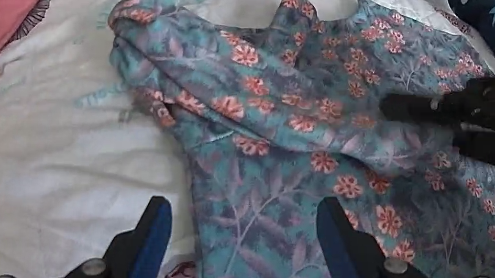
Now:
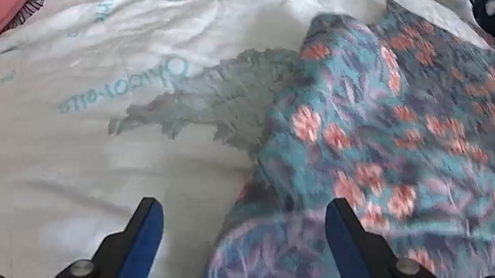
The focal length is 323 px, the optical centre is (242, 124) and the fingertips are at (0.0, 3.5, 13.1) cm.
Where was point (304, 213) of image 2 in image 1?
[283, 172]
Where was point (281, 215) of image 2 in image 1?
[264, 170]
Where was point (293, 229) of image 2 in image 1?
[275, 184]
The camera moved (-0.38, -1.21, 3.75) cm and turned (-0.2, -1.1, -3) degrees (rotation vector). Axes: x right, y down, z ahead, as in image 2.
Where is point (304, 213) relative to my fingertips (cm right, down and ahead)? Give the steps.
Match in image 1: (283, 172)
Lens distortion: small
Corrected for the turn = (283, 172) rotated by (0.2, 1.1, 3) degrees = (287, 173)
Disparity in y = 173 − 213 = -40 px
Pixels from centre = 173 − 124 = 49 px
Depth = (focal length × move down − pixels from centre × move ahead) / disparity = (323 × (-1.21) − 49 × 3.75) / (-40) = (-390.83 − 183.75) / (-40) = -574.58 / (-40) = 14.4 cm
Right of the camera = (x − centre x) × depth / focal length = (304 − 242) × 14.4 / 323 = 2.8 cm
Down from the camera = (y − centre y) × depth / focal length = (213 − 124) × 14.4 / 323 = 4.0 cm
From the fingertips = (right, down, depth) − fingertips = (2.8, 4.0, 14.4) − (0.0, 3.5, 13.1) = (2.8, 0.5, 1.3) cm
Between the fingers? maybe
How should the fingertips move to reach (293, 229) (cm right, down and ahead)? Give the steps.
Match in image 1: (275, 184)
Lens distortion: too large to triangulate
Depth by eye ≈ 13.8 cm
Right of the camera ≈ 2.2 cm
Down from the camera ≈ 4.7 cm
From the fingertips = (right, down, depth) − fingertips = (2.2, 4.7, 13.8) − (0.0, 3.5, 13.1) = (2.2, 1.2, 0.7) cm
Between the fingers? maybe
